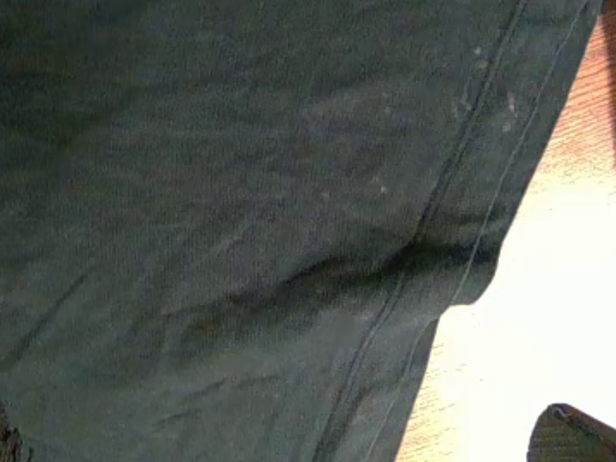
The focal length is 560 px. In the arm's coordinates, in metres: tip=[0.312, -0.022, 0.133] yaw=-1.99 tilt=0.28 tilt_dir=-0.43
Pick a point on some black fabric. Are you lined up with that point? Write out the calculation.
Black fabric: at (135, 147)
Going straight down, the gripper lands at: (271, 259)
Error right in the picture ≈ -0.057 m
Error up in the picture ≈ 0.046 m
Picture right, in the arm's axes = (cos(yaw), sin(yaw)) = (cos(-1.99), sin(-1.99)) = (-0.407, -0.913)
Picture up, in the arm's axes = (-sin(yaw), cos(yaw)) = (0.913, -0.407)
Move = error right × picture right + error up × picture up = -0.057 × (-0.407, -0.913) + 0.046 × (0.913, -0.407) = (0.065, 0.033) m
New position = tip + move = (0.312, -0.022) + (0.065, 0.033) = (0.377, 0.011) m
Length of the move = √(0.065² + 0.033²) = 0.073 m
Lined up (within 0.02 m)? 0.073 ≥ 0.02, so no
